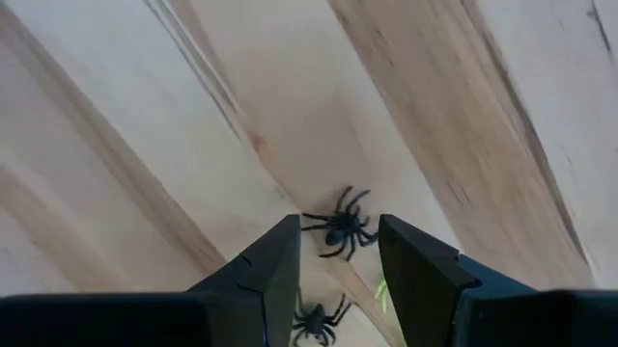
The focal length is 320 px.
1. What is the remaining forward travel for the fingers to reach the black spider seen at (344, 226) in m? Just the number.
0.017
